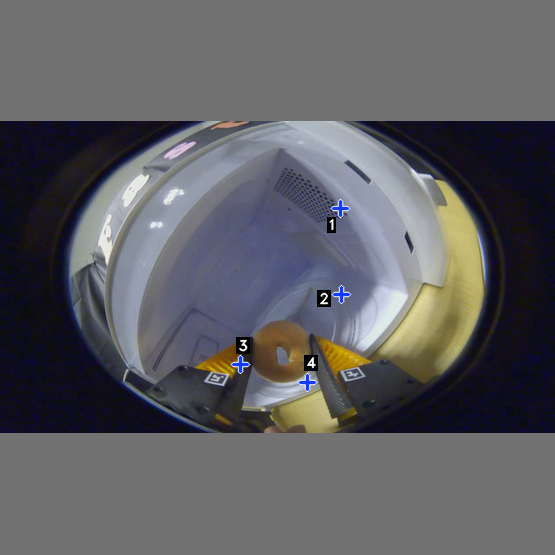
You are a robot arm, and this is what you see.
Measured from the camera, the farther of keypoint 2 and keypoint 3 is keypoint 2.
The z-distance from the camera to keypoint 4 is 0.123 meters.
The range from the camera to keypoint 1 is 0.084 meters.
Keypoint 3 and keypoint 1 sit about 0.151 meters from each other.
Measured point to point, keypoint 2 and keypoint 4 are 0.146 meters apart.
